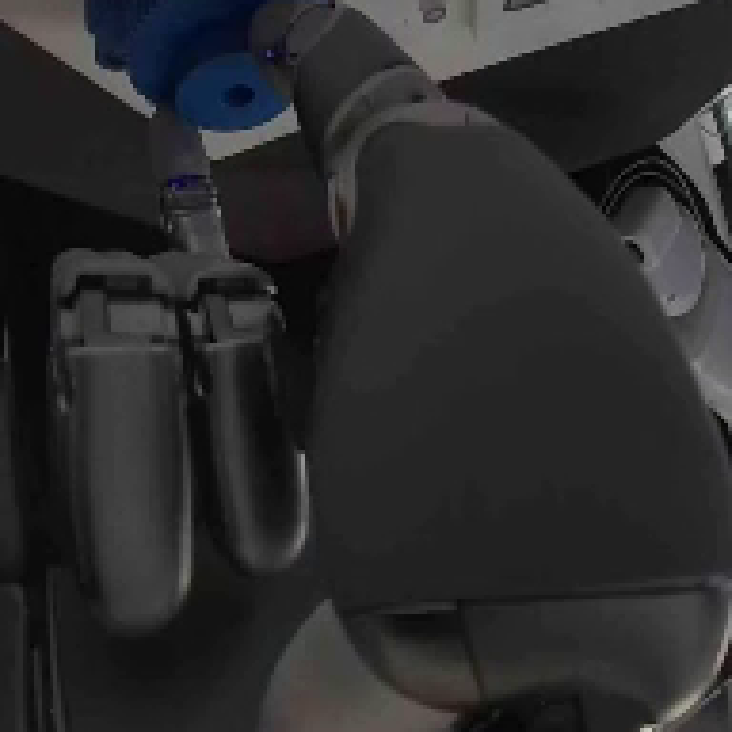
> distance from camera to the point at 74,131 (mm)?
222 millimeters
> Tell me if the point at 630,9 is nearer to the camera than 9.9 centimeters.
no
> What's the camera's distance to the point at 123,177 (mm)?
298 millimeters
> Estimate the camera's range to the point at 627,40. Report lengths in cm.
27.9 centimeters
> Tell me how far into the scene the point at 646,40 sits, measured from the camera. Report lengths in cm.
28.5 centimeters
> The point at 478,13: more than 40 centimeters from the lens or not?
no
